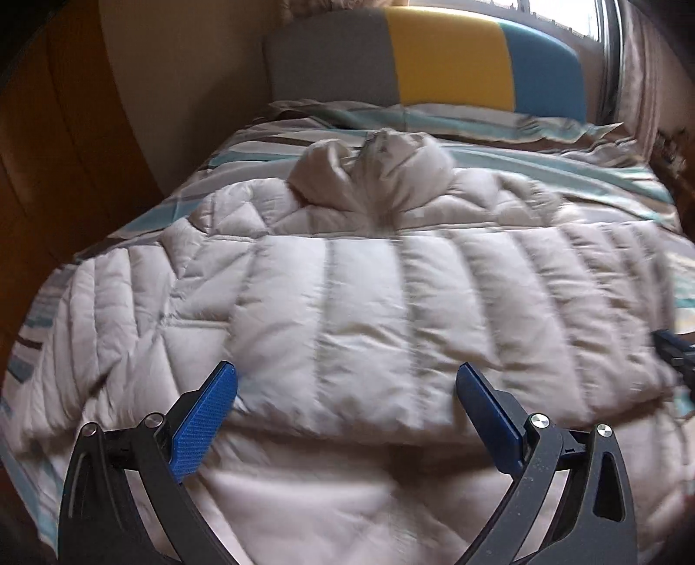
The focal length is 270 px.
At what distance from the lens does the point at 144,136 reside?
97.2 centimetres

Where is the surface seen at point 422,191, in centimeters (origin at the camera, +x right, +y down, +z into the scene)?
(6.1, -8.1, 20.9)

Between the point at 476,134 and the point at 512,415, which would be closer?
the point at 512,415

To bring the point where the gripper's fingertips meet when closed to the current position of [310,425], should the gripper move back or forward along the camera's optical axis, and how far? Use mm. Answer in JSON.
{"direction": "back", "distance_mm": 25}

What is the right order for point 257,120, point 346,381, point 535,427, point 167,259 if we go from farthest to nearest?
point 257,120 > point 167,259 > point 346,381 > point 535,427

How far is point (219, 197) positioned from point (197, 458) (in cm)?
23.9

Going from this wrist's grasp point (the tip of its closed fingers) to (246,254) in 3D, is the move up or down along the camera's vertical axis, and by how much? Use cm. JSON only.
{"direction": "up", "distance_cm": 6.1}

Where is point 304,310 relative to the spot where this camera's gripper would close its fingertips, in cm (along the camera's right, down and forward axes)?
(-2.3, -2.3, 0.8)

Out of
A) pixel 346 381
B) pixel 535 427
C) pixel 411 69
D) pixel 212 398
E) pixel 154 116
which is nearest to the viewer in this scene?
pixel 535 427

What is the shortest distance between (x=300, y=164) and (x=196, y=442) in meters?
0.244

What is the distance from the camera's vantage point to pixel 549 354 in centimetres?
10.4

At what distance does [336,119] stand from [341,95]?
111 mm

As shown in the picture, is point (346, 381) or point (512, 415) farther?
point (346, 381)

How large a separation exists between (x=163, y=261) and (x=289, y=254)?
130 millimetres

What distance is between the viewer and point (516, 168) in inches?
14.87

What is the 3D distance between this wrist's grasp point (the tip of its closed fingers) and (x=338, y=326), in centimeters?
1.7

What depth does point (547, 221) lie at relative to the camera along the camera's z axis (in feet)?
0.606

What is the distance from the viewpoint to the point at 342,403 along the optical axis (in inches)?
4.22

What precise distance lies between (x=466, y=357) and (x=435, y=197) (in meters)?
0.149

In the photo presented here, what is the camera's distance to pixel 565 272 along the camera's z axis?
128 mm

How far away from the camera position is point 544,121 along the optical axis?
1.808ft

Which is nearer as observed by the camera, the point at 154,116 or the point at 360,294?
the point at 360,294

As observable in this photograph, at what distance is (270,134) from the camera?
0.542 meters

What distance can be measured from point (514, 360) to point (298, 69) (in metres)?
0.868

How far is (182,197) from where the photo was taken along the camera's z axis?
0.412m

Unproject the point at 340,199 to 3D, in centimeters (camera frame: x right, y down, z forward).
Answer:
(-0.7, -7.4, 21.4)

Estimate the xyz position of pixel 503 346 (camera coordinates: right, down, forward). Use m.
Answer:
(0.074, 0.028, 0.112)
